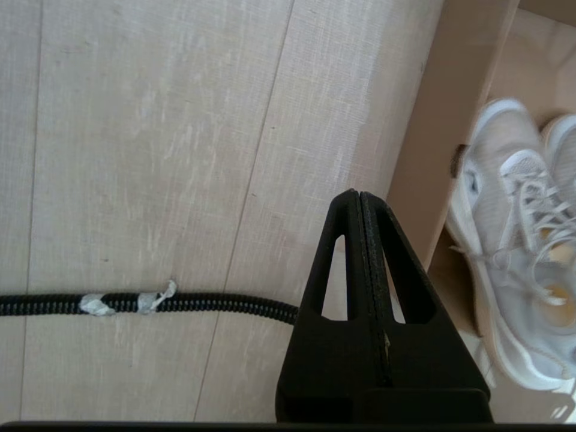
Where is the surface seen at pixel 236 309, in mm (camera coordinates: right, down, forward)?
(-56, 105, 440)

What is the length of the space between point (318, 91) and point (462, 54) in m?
0.137

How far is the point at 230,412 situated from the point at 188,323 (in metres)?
0.145

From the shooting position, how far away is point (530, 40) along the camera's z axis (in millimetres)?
381

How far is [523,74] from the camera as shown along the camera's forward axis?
39.2 cm

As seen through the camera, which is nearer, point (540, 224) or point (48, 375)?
point (540, 224)

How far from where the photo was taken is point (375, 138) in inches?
16.03

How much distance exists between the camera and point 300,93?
0.387m

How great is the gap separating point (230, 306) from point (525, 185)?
325mm

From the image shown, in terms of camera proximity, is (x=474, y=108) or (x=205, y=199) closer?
(x=474, y=108)

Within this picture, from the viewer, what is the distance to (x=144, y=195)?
1.338ft

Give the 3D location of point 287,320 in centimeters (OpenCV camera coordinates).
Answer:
(0.0, 11.4, 42.9)

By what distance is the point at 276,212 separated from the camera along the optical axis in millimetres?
425

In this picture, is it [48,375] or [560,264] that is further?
[48,375]

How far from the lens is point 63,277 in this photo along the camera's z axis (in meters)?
0.426

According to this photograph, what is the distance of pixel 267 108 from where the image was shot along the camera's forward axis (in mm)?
390

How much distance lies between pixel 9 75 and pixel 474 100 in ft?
1.303

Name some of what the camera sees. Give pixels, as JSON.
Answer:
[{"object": "black cable", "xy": [120, 303]}]
